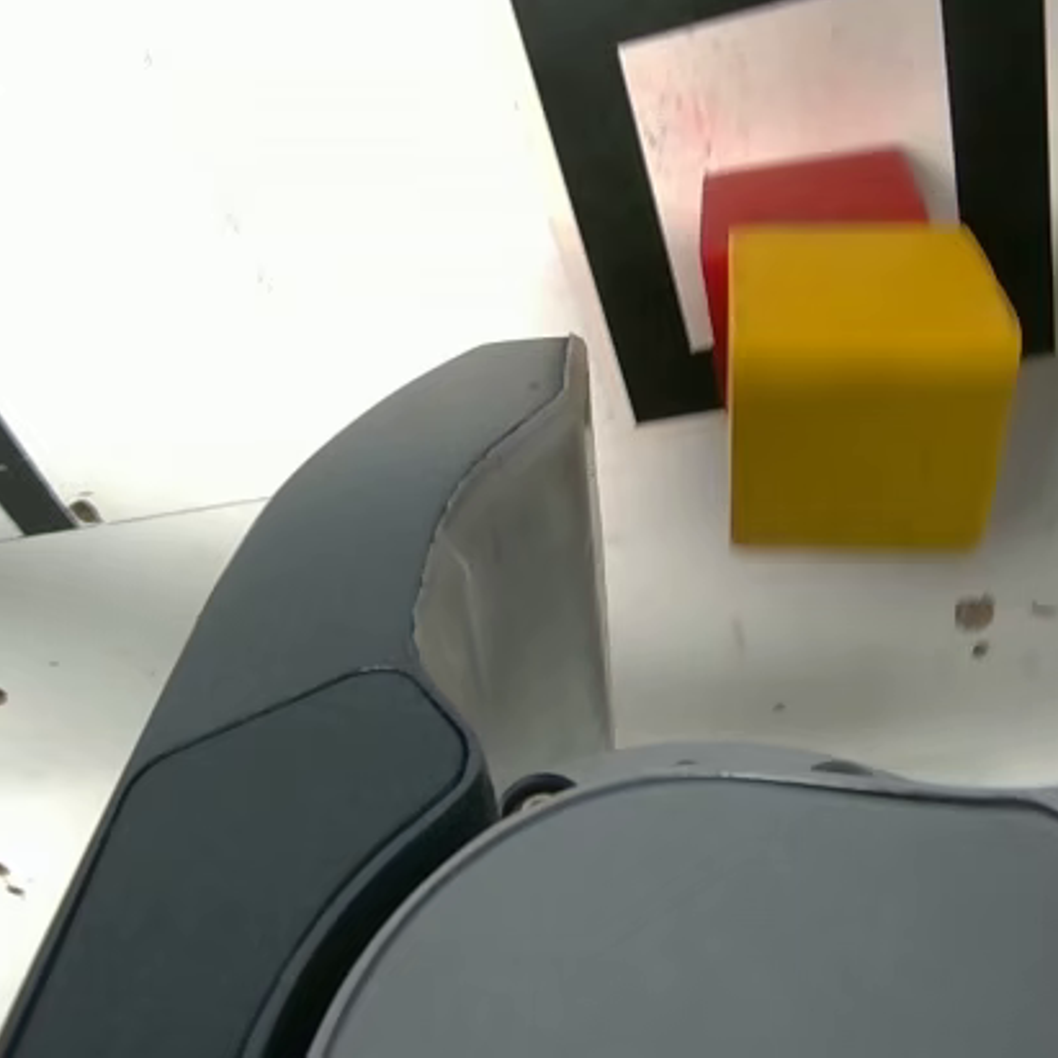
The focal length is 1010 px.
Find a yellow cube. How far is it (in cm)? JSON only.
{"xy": [873, 369], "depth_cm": 14.3}
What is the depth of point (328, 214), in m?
0.23
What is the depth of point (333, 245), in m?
0.23
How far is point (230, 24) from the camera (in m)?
0.20
